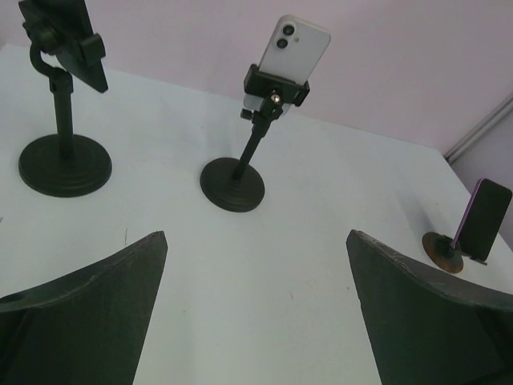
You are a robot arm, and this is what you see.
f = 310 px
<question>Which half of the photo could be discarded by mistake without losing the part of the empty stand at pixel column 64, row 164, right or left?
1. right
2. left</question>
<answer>1</answer>
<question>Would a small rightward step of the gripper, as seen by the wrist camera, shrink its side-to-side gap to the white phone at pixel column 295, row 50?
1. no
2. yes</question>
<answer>2</answer>
